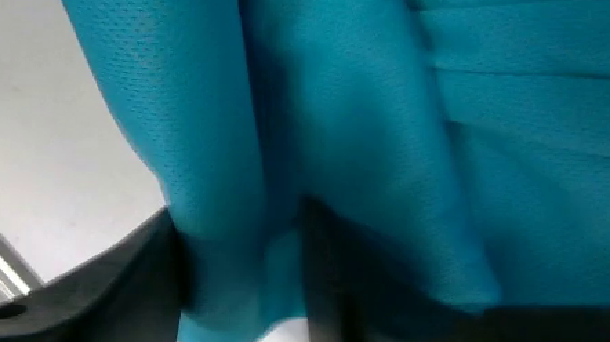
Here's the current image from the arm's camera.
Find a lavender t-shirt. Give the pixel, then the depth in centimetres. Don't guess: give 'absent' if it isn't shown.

absent

